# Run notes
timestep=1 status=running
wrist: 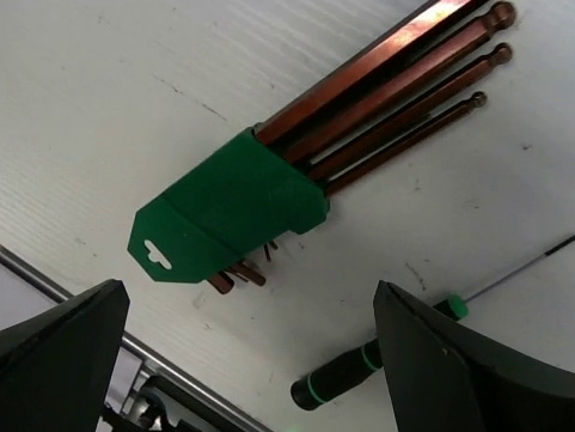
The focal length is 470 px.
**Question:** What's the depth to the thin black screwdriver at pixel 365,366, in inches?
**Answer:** 8.5 inches

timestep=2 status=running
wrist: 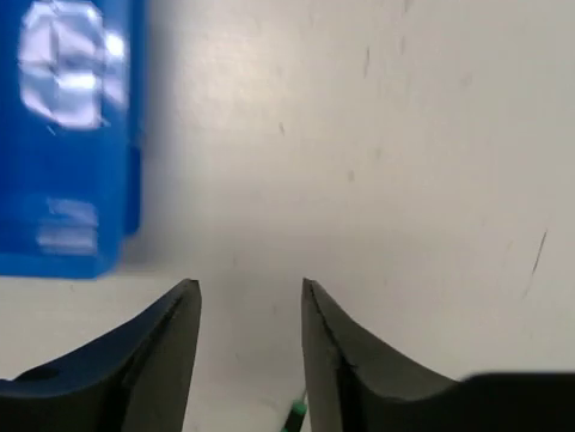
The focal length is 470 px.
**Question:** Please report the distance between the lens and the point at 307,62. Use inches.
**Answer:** 11.2 inches

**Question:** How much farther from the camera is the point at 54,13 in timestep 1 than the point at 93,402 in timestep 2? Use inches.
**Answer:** 5.9 inches

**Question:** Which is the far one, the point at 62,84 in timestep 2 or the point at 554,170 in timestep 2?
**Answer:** The point at 554,170 in timestep 2

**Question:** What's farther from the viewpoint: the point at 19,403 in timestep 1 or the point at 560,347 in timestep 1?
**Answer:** The point at 560,347 in timestep 1

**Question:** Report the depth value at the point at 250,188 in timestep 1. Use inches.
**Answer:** 7.4 inches

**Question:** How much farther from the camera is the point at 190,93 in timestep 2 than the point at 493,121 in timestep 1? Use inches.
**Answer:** 4.2 inches

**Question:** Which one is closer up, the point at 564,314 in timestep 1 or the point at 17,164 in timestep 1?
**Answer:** The point at 564,314 in timestep 1

